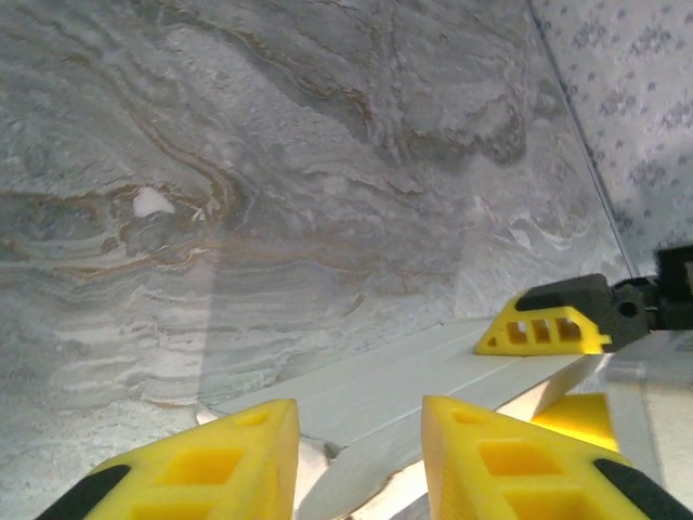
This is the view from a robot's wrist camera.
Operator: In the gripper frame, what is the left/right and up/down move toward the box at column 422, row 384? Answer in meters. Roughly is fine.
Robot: Right by 0.03 m and down by 0.05 m
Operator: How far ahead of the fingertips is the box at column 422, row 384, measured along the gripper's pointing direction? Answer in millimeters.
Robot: ~72 mm
